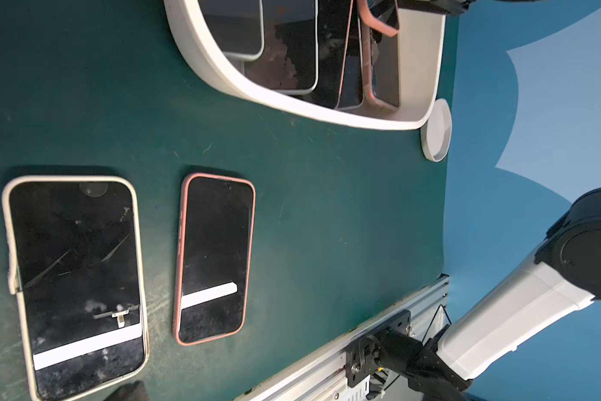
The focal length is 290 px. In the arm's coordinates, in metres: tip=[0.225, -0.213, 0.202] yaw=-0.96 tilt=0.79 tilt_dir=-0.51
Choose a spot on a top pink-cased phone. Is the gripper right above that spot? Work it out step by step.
Top pink-cased phone: pixel (198, 174)
Spot straight below the gripper: (133, 257)
Error right in the picture ≈ 0.057 m
Error up in the picture ≈ 0.060 m
Picture right, in the arm's axes = (cos(yaw), sin(yaw)) = (cos(-0.96), sin(-0.96)) = (0.574, -0.819)
Picture up, in the arm's axes = (-sin(yaw), cos(yaw)) = (0.819, 0.574)
Move = error right * picture right + error up * picture up = 0.057 * (0.574, -0.819) + 0.060 * (0.819, 0.574) = (0.082, -0.012) m
Goal = tip + move = (0.225, -0.213) + (0.082, -0.012) = (0.307, -0.225) m
Length of the move = sqrt(0.082^2 + (-0.012)^2) = 0.083 m
Lined up (within 0.02 m)? 0.083 >= 0.02, so no
